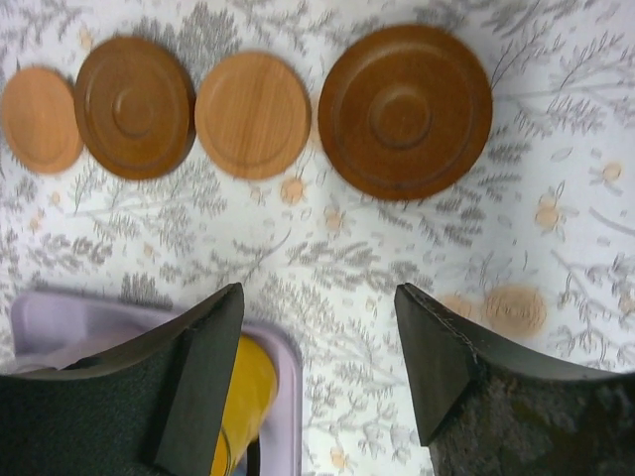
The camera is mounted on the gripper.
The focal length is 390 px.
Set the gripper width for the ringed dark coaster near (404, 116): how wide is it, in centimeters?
I'd estimate 10.8 centimeters.
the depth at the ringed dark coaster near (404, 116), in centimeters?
The ringed dark coaster near (404, 116) sits about 24.8 centimeters away.
